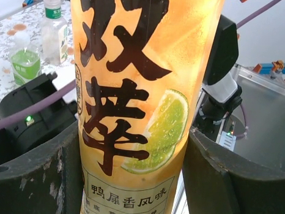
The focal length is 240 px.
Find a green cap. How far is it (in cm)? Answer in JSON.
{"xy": [52, 1], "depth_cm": 57.9}
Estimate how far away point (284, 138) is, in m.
0.672
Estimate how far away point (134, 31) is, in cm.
7.5
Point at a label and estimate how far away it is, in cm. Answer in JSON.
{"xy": [133, 69], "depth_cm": 8.1}
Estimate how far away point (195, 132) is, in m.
0.119
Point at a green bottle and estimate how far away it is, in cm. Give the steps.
Position in the image: (26, 65)
Opposite edges: (10, 60), (39, 55)
Size in pixels = sqrt((39 - 10)**2 + (60 - 55)**2) = 29 px
Real size ~ 6.6 cm
Depth = focal length * real size / size in pixels = 240 * 6.6 / 29 = 54.6 cm
